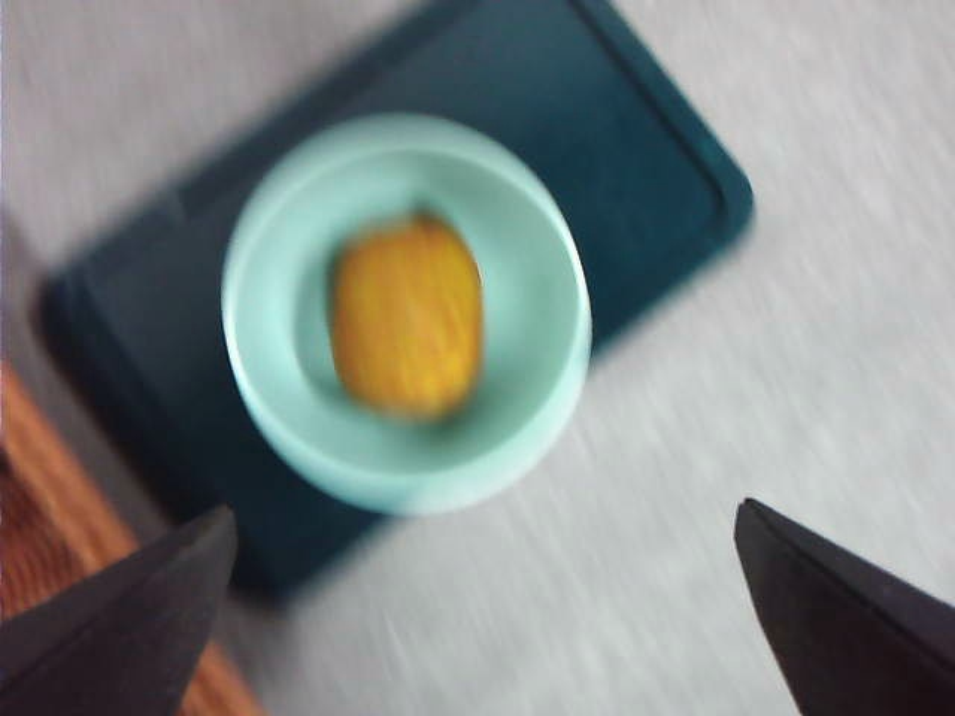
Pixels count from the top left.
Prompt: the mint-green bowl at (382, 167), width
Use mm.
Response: 122

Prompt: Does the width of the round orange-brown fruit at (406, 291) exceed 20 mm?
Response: yes

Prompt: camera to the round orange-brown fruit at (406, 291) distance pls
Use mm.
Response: 240

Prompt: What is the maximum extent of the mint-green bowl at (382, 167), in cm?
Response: 17.3

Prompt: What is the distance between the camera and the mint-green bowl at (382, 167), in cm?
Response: 24.7

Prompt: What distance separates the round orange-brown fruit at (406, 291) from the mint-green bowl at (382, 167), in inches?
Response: 1.9

